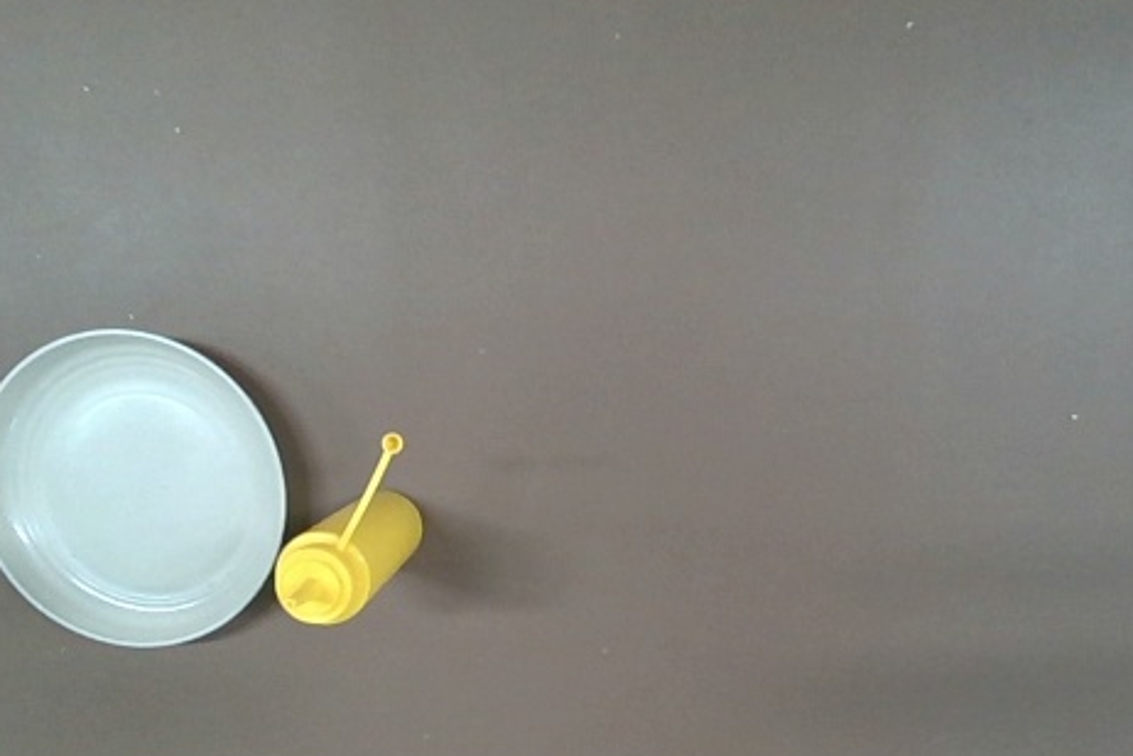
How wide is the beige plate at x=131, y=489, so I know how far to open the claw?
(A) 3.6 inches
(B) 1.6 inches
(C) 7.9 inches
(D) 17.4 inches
(C) 7.9 inches
